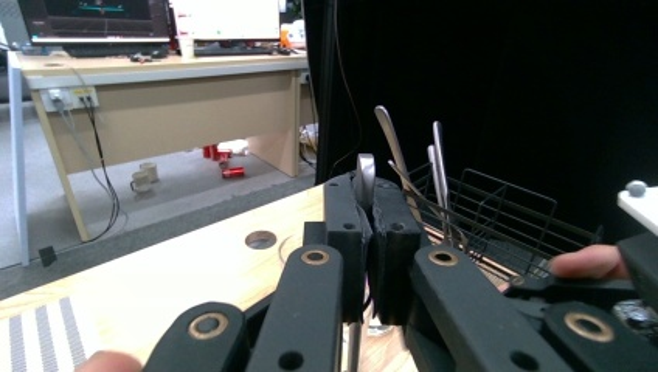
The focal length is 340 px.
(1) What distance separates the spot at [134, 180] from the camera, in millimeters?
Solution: Roughly 1918 mm from the viewpoint.
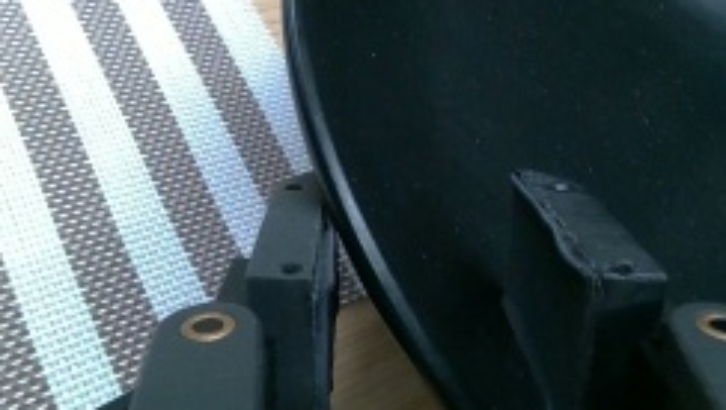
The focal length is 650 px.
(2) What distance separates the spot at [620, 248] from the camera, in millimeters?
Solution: Roughly 77 mm from the viewpoint.
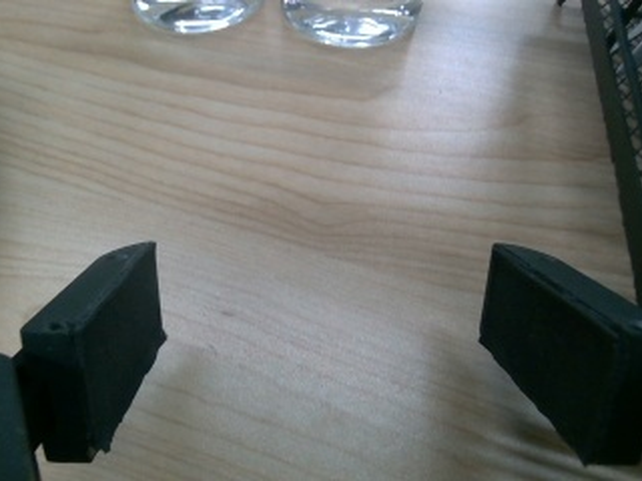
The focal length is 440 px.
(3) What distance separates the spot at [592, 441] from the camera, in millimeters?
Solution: Roughly 67 mm from the viewpoint.
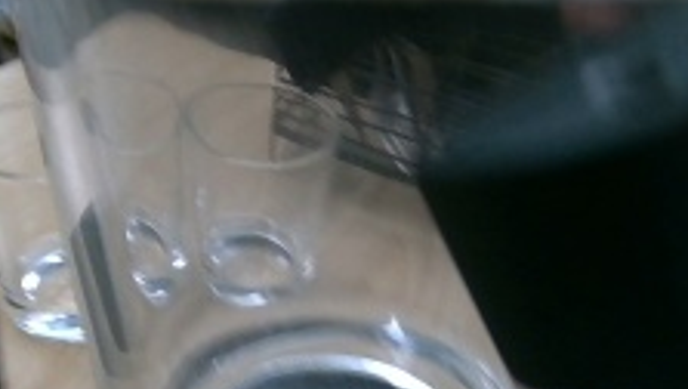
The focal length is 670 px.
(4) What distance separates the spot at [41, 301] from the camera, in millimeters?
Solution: Roughly 273 mm from the viewpoint.
